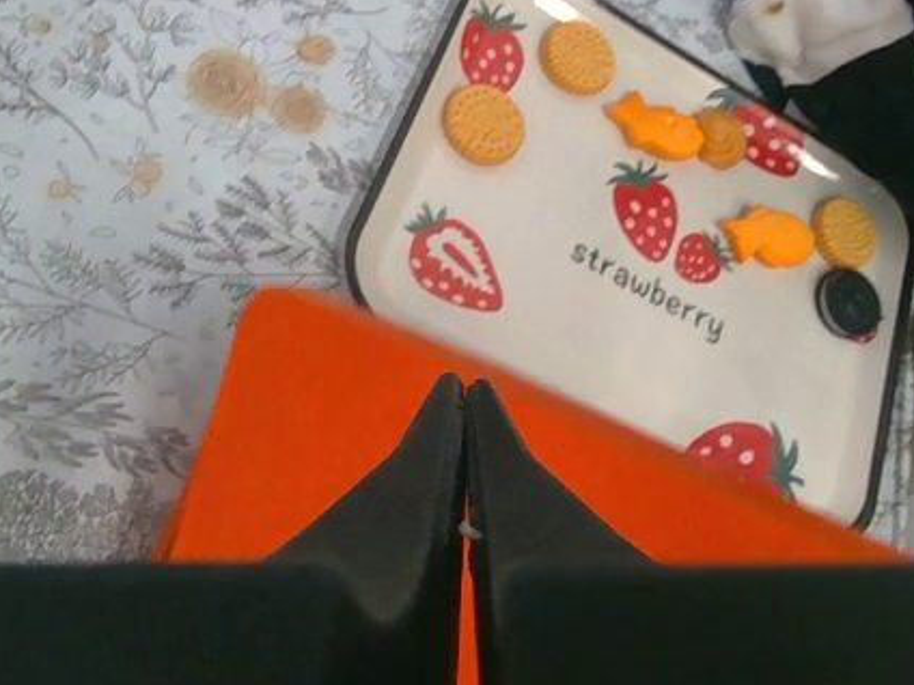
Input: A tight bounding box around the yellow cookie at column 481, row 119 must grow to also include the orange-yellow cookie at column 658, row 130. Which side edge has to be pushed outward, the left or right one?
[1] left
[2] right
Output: [2]
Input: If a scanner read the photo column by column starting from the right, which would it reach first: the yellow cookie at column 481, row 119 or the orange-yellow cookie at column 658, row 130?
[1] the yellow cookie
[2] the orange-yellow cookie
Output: [2]
